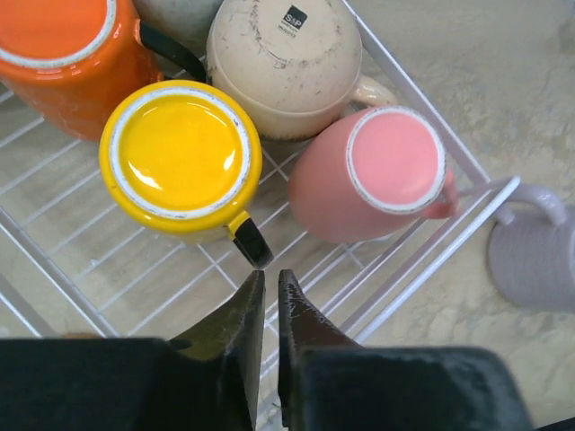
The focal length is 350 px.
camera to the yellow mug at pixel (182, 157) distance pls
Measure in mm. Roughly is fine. 179 mm
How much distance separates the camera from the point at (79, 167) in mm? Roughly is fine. 288 mm
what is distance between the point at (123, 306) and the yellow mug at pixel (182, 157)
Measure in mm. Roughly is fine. 169 mm
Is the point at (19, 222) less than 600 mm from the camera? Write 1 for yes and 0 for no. 1
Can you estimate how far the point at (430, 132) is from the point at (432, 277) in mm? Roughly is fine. 196 mm
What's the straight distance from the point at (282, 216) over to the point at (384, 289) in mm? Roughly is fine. 127 mm
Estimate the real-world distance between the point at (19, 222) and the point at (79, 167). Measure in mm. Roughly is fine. 63 mm
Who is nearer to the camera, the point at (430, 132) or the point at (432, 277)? The point at (430, 132)
